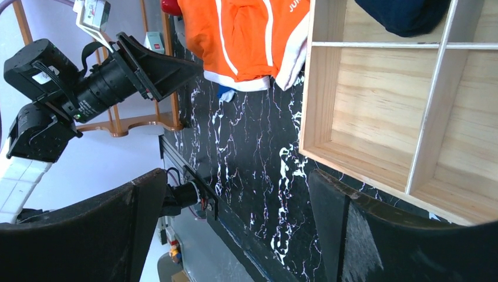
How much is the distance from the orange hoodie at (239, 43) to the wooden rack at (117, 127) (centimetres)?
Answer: 43.0
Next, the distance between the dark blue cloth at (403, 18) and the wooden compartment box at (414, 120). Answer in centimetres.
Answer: 8.9
